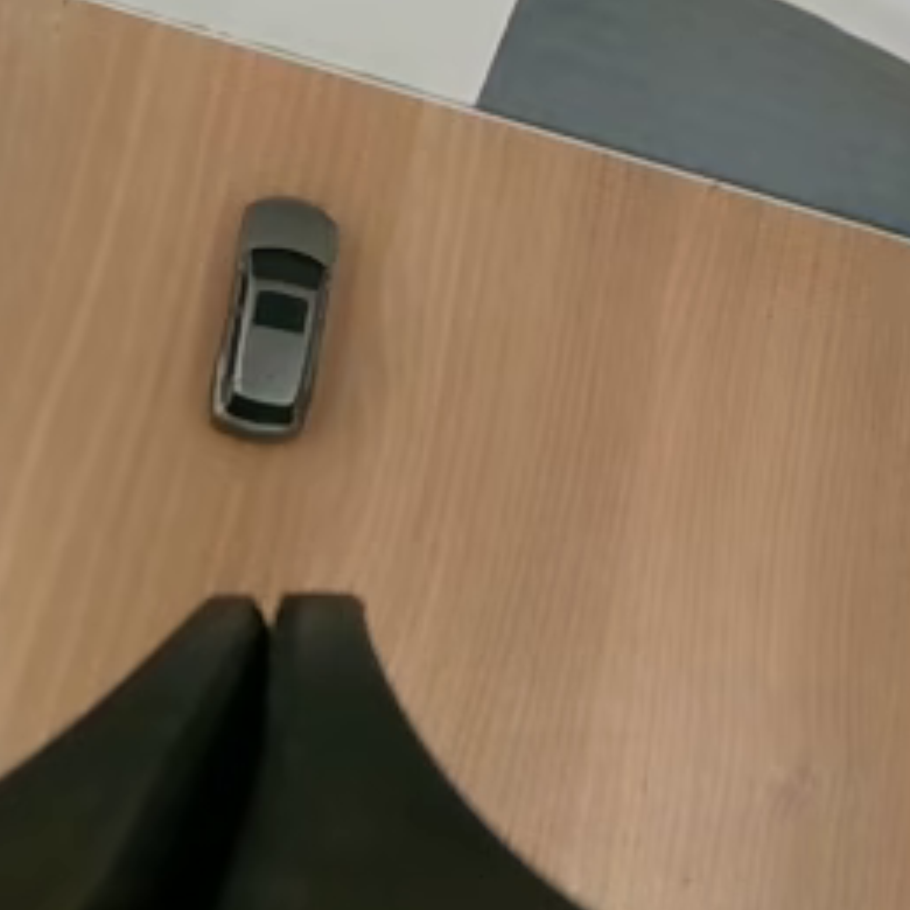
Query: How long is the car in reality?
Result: ~0.066m
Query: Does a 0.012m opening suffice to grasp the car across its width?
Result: no
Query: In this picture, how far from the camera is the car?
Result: ~0.367m
